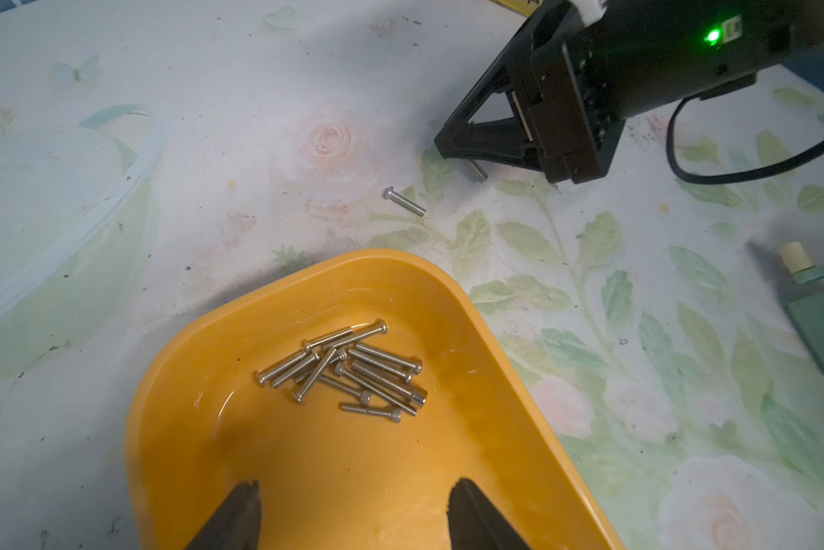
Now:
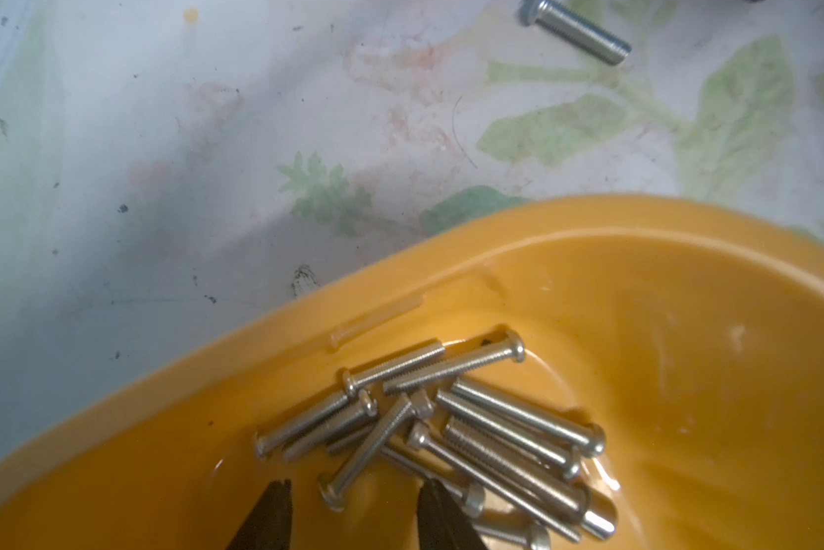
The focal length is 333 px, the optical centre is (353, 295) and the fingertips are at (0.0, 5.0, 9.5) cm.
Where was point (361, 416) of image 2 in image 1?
[312, 360]
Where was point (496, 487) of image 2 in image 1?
[375, 390]
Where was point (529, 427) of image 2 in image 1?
[390, 362]
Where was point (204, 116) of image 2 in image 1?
[235, 227]
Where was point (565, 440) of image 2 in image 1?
[406, 366]
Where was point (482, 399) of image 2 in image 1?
[369, 351]
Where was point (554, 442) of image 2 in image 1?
[401, 368]
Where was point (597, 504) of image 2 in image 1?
[419, 391]
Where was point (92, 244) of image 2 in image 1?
[168, 285]
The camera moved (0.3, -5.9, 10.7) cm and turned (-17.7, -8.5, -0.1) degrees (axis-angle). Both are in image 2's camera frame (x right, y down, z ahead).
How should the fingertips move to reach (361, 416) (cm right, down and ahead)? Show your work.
In image 1: (312, 360)
Lens distortion: small
With the camera's turn undone = (312, 360) rotated by (17.7, 8.5, 0.1) degrees = (362, 256)
Shift in y = 256 - 416 = -160 px
Pixels from centre = 256 - 295 = -39 px
Depth = (focal length * move down - pixels from centre * move ahead) / shift = (333 * (-5.9) - (-39) * 10.7) / (-160) = (-1964.7 - (-417.3)) / (-160) = -1547.4 / (-160) = 9.7 cm
Right of the camera: about 0.2 cm
Down from the camera: about 3.3 cm
Offset = (right, down, depth) - fingertips = (0.2, 3.3, 9.7) - (0.0, 5.0, 9.5) = (0.2, -1.7, 0.2) cm
Would the fingertips close on that exact spot? maybe
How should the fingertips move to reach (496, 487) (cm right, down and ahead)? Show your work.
In image 1: (375, 390)
Lens distortion: small
With the camera's turn undone = (375, 390) rotated by (17.7, 8.5, 0.1) degrees = (424, 285)
Shift in y = 285 - 487 = -202 px
Pixels from centre = 285 - 295 = -10 px
Depth = (focal length * move down - pixels from centre * move ahead) / shift = (333 * (-5.9) - (-10) * 10.7) / (-202) = (-1964.7 - (-107)) / (-202) = -1857.7 / (-202) = 9.2 cm
Right of the camera: about 3.9 cm
Down from the camera: about 4.9 cm
Offset = (right, down, depth) - fingertips = (3.9, 4.9, 9.2) - (0.0, 5.0, 9.5) = (3.9, -0.1, -0.3) cm
Would the fingertips close on that exact spot? maybe
